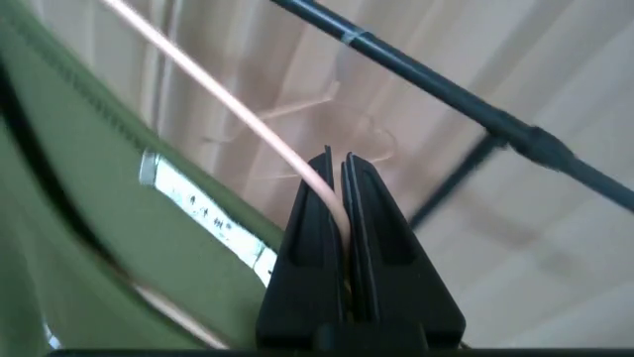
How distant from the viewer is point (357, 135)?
629 millimetres

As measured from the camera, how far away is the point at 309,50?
551 millimetres

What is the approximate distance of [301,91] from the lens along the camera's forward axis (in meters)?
0.61

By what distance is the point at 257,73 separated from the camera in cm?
62.0

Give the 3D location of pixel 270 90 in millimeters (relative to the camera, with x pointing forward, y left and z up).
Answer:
(631, 90, 175)

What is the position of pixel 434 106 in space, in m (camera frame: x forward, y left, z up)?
(0.536, -0.197, 0.122)

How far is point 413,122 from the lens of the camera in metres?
0.56

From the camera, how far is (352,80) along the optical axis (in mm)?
560

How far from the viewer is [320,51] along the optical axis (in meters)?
0.55

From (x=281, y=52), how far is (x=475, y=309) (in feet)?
2.54

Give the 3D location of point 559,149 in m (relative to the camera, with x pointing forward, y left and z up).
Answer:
(0.295, -0.224, 0.029)

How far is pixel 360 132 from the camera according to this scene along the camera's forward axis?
62.0 cm

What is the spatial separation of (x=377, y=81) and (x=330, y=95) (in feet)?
0.31

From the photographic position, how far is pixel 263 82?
24.63 inches
